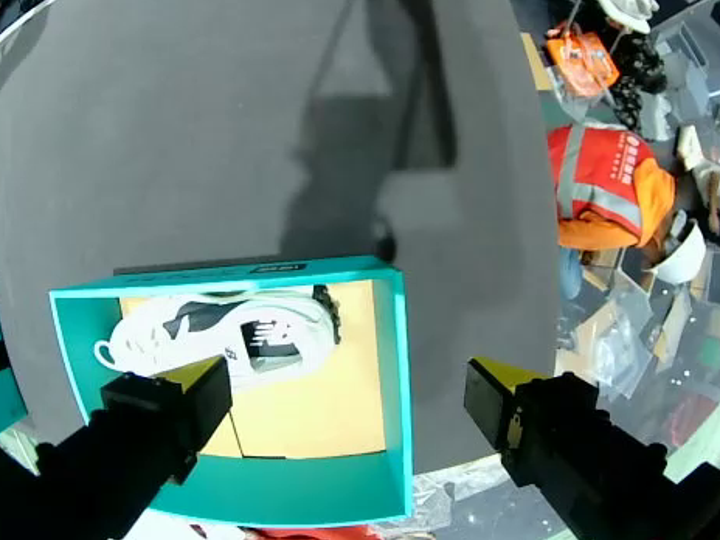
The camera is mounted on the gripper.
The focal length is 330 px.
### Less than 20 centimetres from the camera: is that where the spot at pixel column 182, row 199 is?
no

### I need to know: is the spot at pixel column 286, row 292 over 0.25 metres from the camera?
yes

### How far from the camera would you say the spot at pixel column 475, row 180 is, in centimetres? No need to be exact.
40

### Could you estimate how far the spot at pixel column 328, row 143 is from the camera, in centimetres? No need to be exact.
38

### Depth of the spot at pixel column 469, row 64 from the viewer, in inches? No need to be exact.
15

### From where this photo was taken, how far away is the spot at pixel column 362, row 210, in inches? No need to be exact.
16

